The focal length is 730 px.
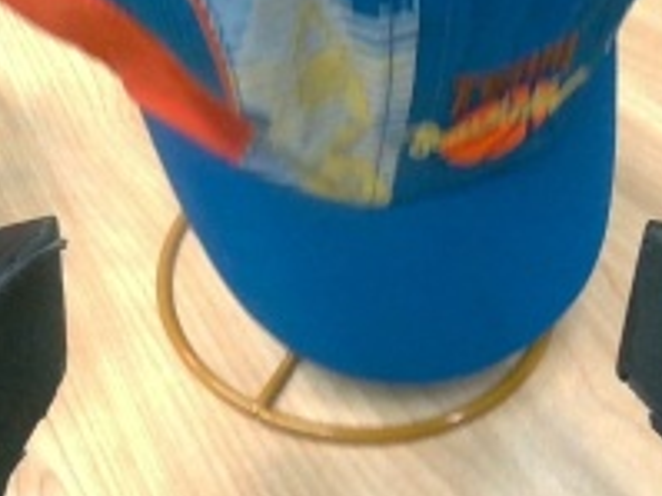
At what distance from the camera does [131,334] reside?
0.275 meters

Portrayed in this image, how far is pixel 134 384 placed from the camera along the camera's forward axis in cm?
26.0

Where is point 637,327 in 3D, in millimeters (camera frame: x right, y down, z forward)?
(39, 10, 96)

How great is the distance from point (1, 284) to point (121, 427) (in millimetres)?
187

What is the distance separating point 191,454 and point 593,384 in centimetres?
14.2

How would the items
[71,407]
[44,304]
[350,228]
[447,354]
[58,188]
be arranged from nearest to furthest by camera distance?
[44,304] → [350,228] → [447,354] → [71,407] → [58,188]

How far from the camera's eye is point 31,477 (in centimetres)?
23.4

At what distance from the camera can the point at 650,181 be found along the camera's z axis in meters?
0.337

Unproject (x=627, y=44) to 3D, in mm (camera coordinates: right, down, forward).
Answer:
(165, -114, 416)

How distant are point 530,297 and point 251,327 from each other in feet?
0.351

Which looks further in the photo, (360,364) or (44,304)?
(360,364)

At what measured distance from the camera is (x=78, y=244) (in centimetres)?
30.8

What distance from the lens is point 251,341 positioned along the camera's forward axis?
0.273 metres

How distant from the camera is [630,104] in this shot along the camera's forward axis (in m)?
0.379

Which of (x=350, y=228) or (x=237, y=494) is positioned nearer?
(x=350, y=228)

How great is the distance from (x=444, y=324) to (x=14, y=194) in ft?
0.722

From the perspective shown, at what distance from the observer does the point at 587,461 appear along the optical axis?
243 mm
